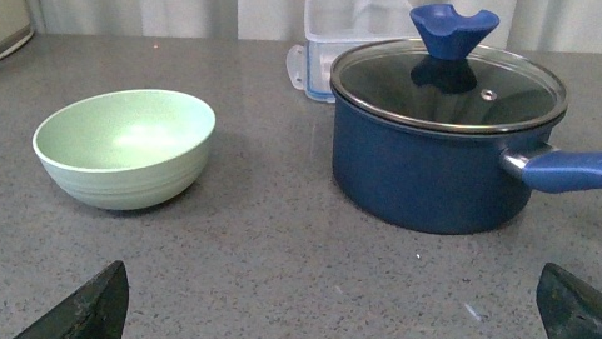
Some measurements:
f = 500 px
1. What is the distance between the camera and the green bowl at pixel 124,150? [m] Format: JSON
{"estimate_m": 0.429}
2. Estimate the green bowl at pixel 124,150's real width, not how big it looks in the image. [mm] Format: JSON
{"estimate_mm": 122}
